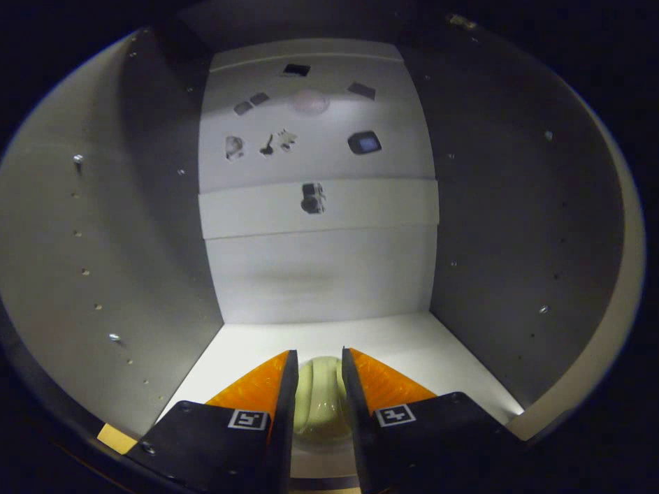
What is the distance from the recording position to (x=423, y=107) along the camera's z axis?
0.903 feet

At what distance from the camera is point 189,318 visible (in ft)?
0.764

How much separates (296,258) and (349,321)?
141 millimetres

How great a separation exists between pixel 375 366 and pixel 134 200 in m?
0.251

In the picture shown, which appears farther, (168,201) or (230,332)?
(230,332)

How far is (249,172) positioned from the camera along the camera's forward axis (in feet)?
0.950

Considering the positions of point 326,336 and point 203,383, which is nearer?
point 203,383

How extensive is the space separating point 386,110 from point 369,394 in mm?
379

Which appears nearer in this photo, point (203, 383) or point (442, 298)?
point (203, 383)

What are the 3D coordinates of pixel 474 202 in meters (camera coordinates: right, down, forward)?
(0.167, -0.061, 0.223)

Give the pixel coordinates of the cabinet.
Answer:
[94,228]

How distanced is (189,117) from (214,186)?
133 mm

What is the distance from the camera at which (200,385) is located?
7.00 inches

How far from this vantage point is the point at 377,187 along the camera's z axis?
30.3cm

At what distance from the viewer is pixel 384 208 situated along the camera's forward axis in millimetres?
309

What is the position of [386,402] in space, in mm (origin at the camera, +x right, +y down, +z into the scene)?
(25, 75, 73)

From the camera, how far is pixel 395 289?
13.34 inches

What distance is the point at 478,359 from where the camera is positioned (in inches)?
7.96
